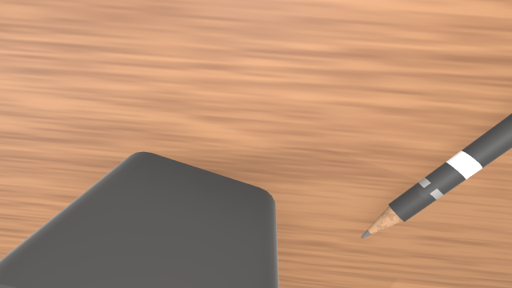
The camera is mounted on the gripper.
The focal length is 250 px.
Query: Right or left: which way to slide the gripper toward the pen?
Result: right
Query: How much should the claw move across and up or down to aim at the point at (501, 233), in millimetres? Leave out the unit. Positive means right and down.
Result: [153, 11]
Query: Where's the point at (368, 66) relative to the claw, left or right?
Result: right
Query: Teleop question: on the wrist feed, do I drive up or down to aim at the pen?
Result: up
